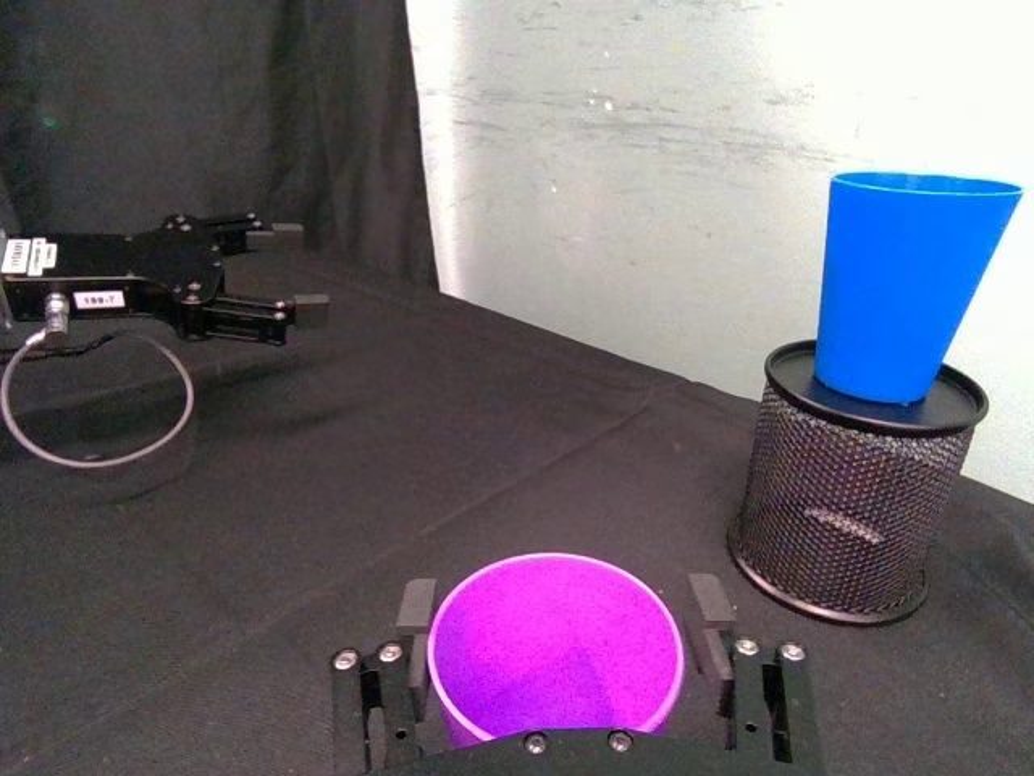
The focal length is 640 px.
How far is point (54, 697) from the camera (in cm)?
23.3
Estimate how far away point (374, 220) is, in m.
0.994
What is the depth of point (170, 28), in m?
0.723
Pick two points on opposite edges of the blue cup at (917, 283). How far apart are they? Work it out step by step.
Physical size: about 9.4 cm
Edges: (906, 405), (927, 175)
Apparent size = sqrt((927 - 906)^2 + (405 - 175)^2) = 231 px
